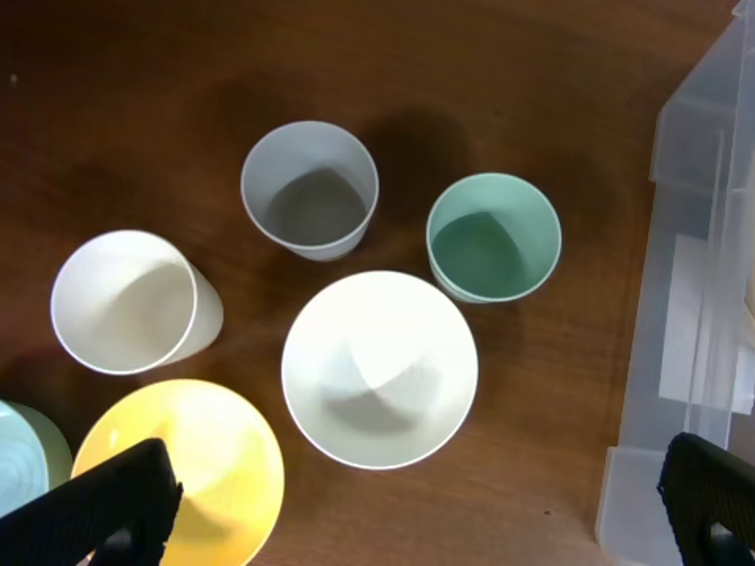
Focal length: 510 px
> On which side of the yellow bowl at 187,411 does the gripper appear in the picture, right or left?
right
> relative to the yellow bowl at 187,411, is the green cup at 494,233 left or right in the picture?
right
> Do your fingertips sit left of the white cup at 137,308?
No.
> Using the green cup at 494,233 as the anchor, which vertical direction in the image is the yellow bowl at 187,411? Answer up or down.
down
> Down or up: in the picture, where is the yellow bowl at 187,411 compared with the white cup at 137,308?
down
